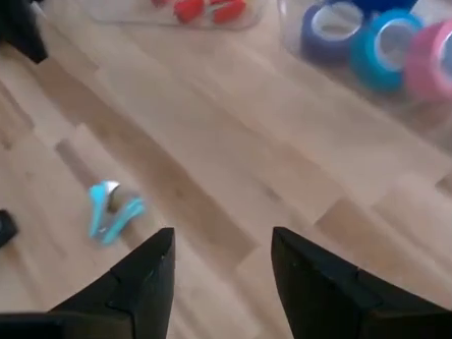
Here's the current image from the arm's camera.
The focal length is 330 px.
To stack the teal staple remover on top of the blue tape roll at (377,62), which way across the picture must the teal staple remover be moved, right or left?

right

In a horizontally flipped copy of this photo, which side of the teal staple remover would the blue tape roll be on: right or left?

left

